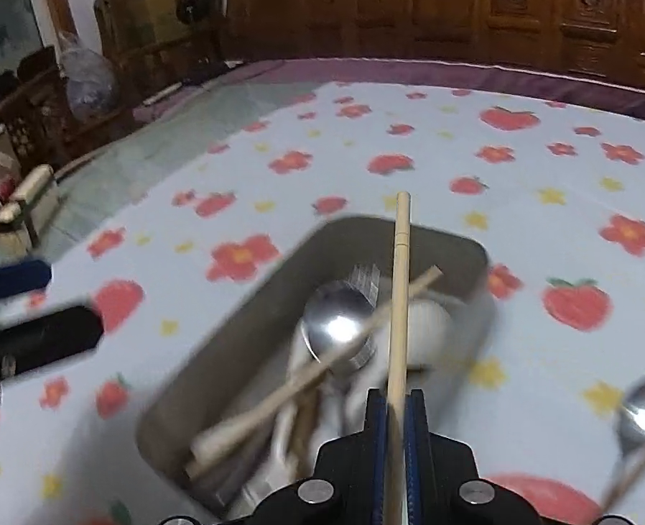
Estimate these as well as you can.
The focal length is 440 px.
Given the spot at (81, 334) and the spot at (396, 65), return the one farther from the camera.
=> spot at (396, 65)
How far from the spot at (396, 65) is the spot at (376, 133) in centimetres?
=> 84.3
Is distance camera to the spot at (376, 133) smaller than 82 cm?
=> Yes.
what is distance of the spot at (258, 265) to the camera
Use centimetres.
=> 38.0
